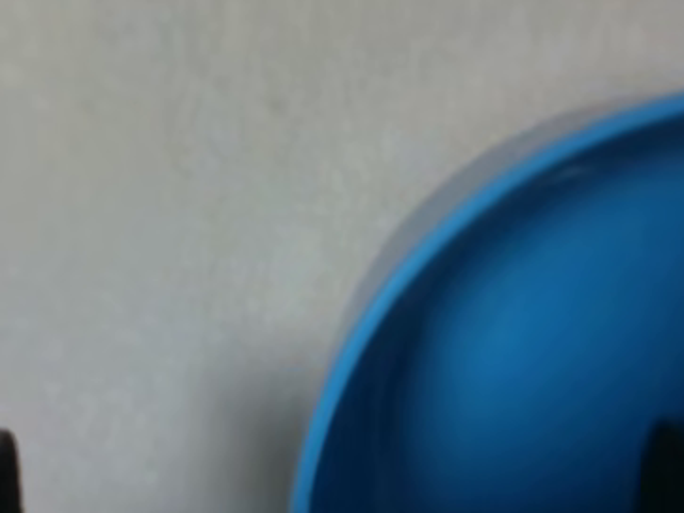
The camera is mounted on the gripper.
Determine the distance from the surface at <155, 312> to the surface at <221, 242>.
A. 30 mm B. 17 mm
B. 17 mm

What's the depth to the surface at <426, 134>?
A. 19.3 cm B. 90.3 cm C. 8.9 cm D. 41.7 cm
A. 19.3 cm

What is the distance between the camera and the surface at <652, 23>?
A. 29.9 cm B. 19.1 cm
B. 19.1 cm

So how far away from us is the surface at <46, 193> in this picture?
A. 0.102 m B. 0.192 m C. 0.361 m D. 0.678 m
B. 0.192 m

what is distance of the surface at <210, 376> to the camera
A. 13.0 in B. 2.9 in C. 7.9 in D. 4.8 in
C. 7.9 in

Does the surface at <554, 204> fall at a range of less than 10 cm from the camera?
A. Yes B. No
B. No

